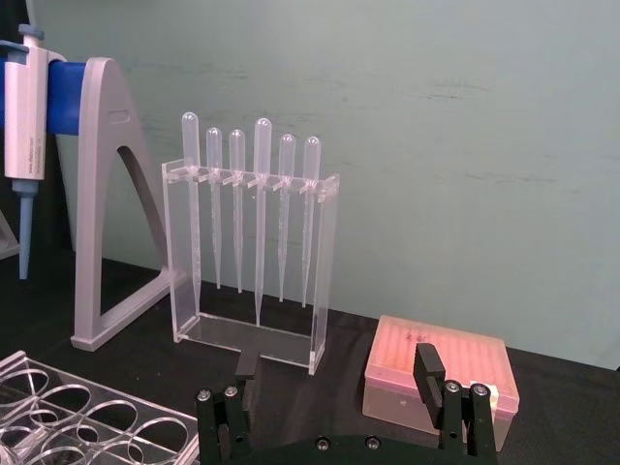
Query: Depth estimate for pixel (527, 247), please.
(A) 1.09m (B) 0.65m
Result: (B)
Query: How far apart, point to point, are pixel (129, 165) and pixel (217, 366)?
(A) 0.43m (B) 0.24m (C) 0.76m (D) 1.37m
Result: (B)
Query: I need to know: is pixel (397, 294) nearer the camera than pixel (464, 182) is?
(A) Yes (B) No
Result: (B)
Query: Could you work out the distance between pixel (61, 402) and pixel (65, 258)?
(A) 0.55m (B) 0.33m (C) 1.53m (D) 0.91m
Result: (B)
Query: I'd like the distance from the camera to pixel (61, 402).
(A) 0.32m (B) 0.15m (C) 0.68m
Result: (A)
